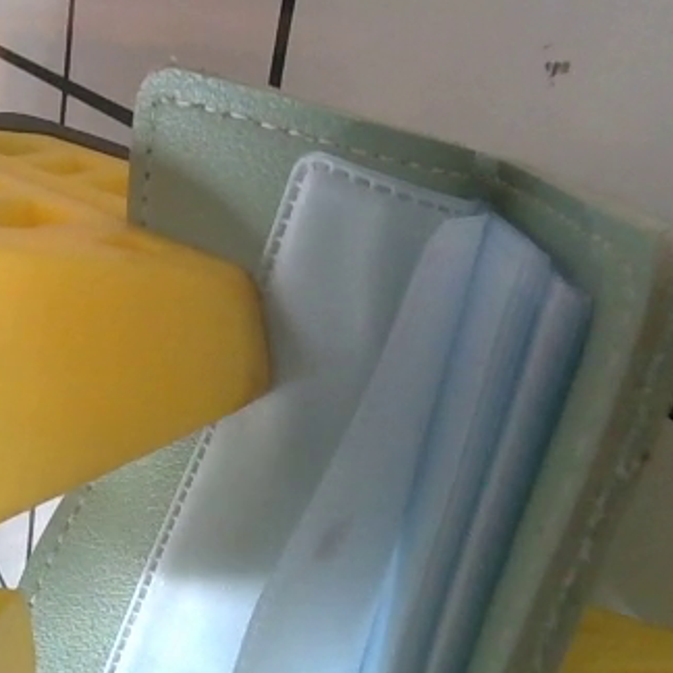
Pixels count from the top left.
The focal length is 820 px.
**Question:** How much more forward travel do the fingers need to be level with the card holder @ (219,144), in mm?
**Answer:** 15 millimetres

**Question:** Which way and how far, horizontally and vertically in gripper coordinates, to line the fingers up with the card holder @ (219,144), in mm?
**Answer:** left by 2 millimetres; up by 51 millimetres

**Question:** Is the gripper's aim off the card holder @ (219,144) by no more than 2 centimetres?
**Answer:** no

